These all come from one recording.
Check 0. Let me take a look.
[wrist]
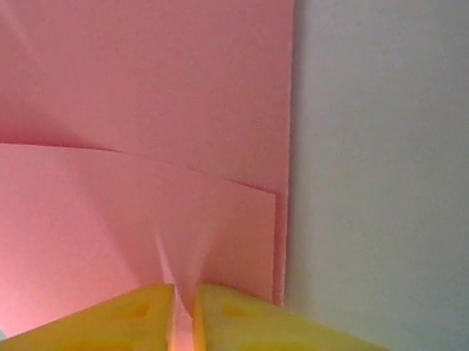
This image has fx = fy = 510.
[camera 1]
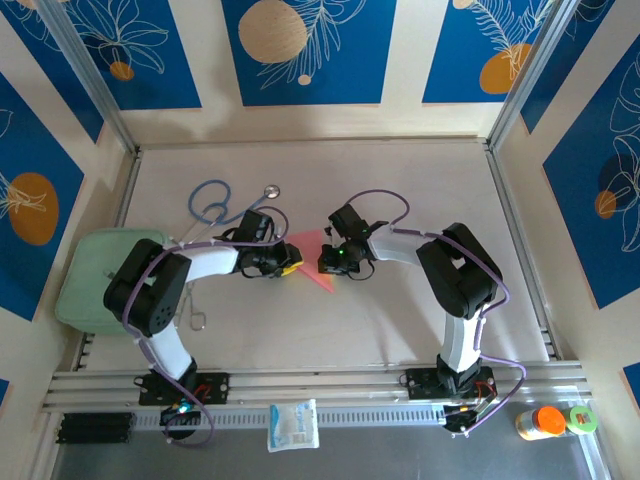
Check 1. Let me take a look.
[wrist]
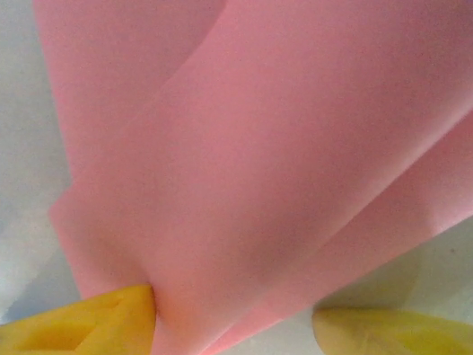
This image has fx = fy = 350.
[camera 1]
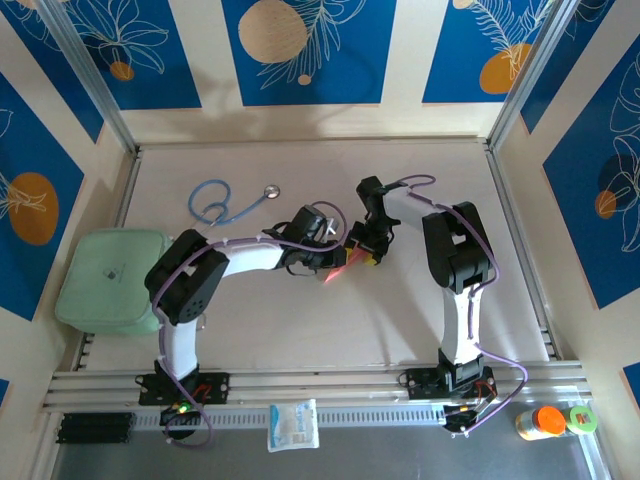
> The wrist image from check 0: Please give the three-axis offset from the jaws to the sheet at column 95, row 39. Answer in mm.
16 left, 47 up, 15 forward
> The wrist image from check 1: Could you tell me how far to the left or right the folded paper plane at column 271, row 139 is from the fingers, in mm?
3 right
